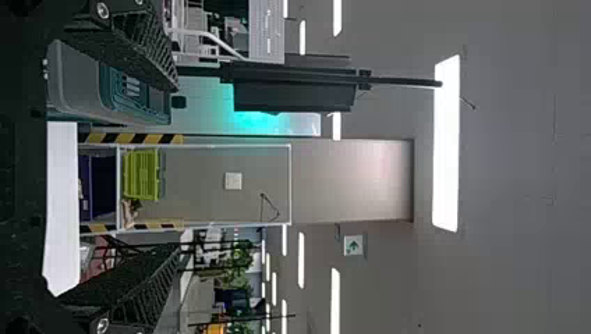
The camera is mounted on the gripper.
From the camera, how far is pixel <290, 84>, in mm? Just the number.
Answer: 1709
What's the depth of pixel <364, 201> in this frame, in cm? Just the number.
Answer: 256.9
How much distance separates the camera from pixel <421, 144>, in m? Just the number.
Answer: 2.573
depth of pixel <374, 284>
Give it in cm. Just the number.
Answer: 336.3
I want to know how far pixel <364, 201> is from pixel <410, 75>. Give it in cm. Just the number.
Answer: 123.0
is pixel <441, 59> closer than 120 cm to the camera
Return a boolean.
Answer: False
